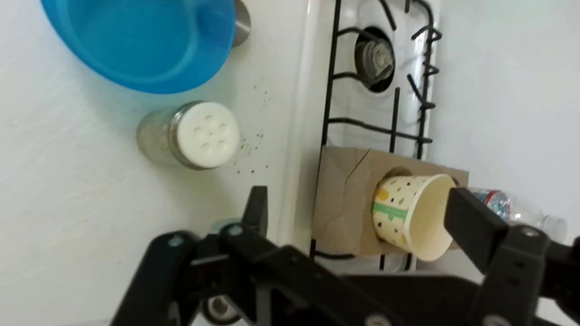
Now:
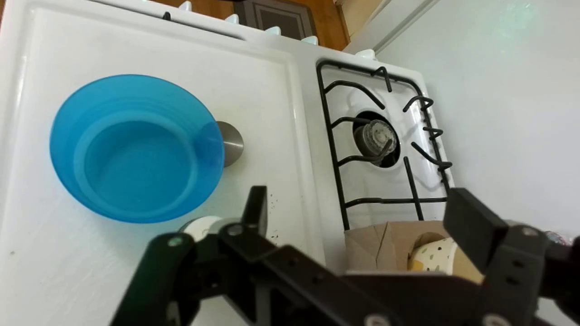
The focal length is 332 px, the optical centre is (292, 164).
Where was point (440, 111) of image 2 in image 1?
[441, 50]
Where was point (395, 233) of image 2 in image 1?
[373, 161]
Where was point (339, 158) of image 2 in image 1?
[335, 71]
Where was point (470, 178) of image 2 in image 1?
[445, 123]
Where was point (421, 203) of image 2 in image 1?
[396, 137]
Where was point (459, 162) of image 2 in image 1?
[440, 106]
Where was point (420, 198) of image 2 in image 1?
[397, 131]
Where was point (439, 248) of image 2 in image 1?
[408, 183]
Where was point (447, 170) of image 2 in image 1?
[427, 110]
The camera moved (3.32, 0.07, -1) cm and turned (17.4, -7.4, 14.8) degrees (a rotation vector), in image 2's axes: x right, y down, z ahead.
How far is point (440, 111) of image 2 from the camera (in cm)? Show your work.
Same point in image 1: (441, 50)
Lens distortion: small
With the camera's turn undone = (441, 50) rotated by (-17.4, 7.4, -14.8) degrees = (461, 112)
Parallax in x = 461 - 440 = 21 px
Pixels from centre = 461 - 292 = 169 px
Depth = (focal length * move right - pixels from centre * move ahead) / parallax = (332 * 3.32 - 169 * (-1)) / 21 = (1102.24 - (-169)) / 21 = 1271.24 / 21 = 60.5 cm
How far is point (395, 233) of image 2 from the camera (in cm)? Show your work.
Same point in image 1: (373, 161)
Lens distortion: small
With the camera's turn undone = (373, 161) rotated by (-17.4, 7.4, -14.8) degrees = (434, 237)
Parallax in x = 434 - 395 = 39 px
Pixels from centre = 434 - 292 = 142 px
Depth = (focal length * move right - pixels from centre * move ahead) / parallax = (332 * 3.32 - 142 * (-1)) / 39 = (1102.24 - (-142)) / 39 = 1244.24 / 39 = 31.9 cm
